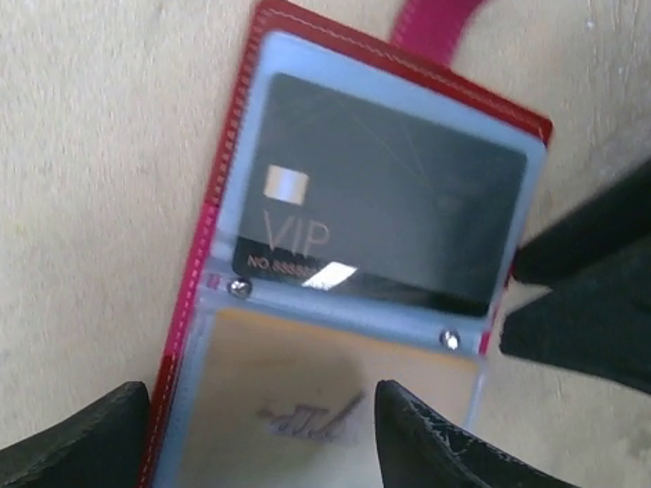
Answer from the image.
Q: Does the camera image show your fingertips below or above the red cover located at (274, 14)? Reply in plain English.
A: The fingertips appear below the red cover located at (274, 14) in the camera image.
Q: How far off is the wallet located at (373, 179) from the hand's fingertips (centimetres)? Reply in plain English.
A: From the fingertips, the distance to the wallet located at (373, 179) comes to 6.7 centimetres.
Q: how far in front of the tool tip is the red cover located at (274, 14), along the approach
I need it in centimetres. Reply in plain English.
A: Only counting the approach direction, the red cover located at (274, 14) is forward of the fingertip plane by 7.3 centimetres.
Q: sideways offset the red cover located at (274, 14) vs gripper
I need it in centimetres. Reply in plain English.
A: For the fingers to line up with the red cover located at (274, 14), the hand should shift 0.5 centimetres right.
